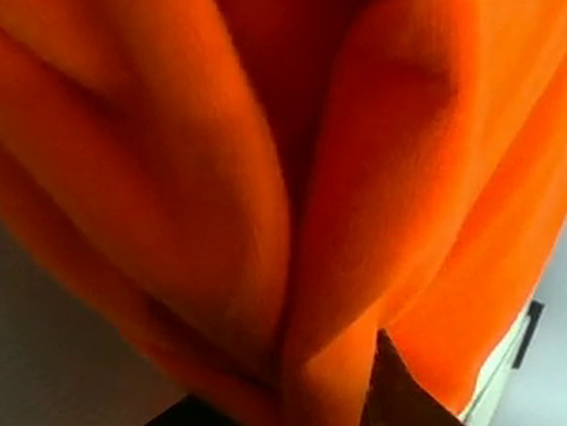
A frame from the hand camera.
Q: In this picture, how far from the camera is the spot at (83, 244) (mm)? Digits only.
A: 90
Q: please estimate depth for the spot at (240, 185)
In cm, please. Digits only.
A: 8.1
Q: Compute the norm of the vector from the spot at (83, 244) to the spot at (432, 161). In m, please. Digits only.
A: 0.042
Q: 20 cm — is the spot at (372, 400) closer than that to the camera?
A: yes
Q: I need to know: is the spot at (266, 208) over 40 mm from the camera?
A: yes
